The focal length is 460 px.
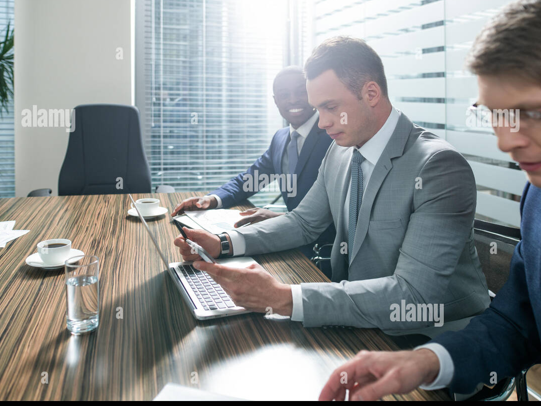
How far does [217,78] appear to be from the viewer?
163 inches

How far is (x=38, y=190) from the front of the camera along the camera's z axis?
2.67 m

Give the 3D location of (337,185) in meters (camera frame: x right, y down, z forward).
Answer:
(0.25, -0.06, 1.67)

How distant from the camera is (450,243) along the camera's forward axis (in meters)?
1.15

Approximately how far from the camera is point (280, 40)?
4.34 m

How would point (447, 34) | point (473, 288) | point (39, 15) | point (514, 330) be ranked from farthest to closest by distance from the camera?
point (39, 15), point (447, 34), point (473, 288), point (514, 330)

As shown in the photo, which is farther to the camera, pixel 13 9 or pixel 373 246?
pixel 13 9

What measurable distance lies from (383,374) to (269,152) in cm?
221

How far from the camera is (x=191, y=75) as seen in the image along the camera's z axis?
13.4 ft

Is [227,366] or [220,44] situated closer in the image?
[227,366]

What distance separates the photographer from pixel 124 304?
1.08 m

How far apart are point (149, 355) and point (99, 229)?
1.10 metres

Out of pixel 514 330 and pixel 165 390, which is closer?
pixel 165 390

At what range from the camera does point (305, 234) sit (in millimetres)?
1662

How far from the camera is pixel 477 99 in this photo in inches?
32.7

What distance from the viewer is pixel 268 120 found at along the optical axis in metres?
4.39

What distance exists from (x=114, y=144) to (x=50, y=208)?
37.7 inches

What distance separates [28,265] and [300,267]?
2.65 ft

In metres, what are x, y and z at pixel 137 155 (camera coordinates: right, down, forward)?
(-0.91, -0.32, 3.11)

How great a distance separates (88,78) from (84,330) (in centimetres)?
328

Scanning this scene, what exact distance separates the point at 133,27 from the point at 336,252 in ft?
10.4

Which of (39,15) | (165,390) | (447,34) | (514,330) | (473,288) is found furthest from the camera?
(39,15)

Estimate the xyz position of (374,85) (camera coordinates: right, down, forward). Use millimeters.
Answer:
(343, -387, 1502)
